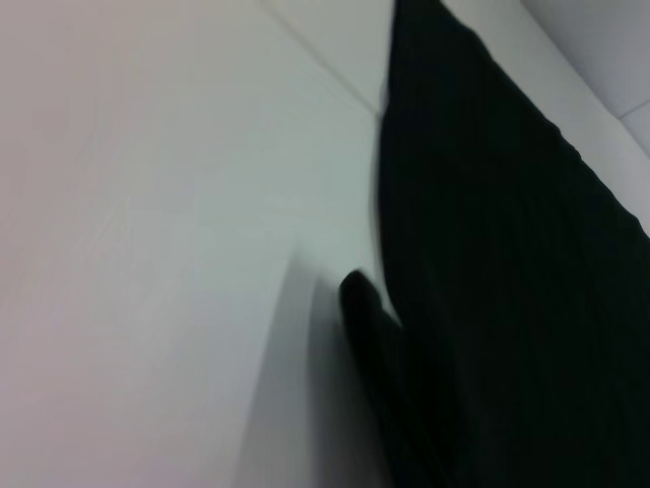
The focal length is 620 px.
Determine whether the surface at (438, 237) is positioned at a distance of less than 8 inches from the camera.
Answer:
No.
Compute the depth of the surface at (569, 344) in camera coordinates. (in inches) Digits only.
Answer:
16.9
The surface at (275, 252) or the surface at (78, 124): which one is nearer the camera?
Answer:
surface at (78, 124)
